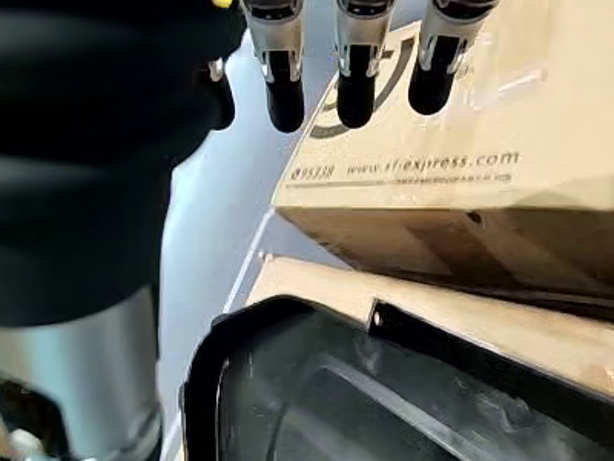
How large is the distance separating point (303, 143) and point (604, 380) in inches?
7.38

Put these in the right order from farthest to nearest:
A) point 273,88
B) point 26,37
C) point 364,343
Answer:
point 364,343, point 273,88, point 26,37

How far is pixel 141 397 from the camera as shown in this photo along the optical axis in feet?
0.245

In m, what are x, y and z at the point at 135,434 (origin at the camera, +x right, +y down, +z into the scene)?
(-0.026, 0.031, 0.077)

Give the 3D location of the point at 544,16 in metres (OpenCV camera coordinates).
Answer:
(0.098, -0.089, 0.192)

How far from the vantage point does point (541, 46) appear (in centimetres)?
18.8

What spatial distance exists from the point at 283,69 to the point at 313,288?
0.142m

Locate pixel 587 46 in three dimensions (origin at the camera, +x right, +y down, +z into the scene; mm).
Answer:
(104, -68, 172)

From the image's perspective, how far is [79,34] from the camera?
4.6 cm

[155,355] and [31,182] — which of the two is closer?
[31,182]

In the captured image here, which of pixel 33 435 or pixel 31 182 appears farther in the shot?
pixel 33 435

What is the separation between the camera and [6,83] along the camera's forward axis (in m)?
0.045

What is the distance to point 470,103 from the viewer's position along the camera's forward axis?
20.1 centimetres

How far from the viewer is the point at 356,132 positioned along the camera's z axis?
24.8 cm

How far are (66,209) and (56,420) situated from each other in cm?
3.3

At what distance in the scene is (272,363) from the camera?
0.240 metres

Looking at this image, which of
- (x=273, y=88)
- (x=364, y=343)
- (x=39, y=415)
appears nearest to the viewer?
(x=39, y=415)

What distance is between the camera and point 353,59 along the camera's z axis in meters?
0.144

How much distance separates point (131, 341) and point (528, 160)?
0.152 metres

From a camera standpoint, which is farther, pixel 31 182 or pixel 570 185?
pixel 570 185

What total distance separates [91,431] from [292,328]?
17.4cm

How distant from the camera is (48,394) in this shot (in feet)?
0.218

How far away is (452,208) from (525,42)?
7.7cm
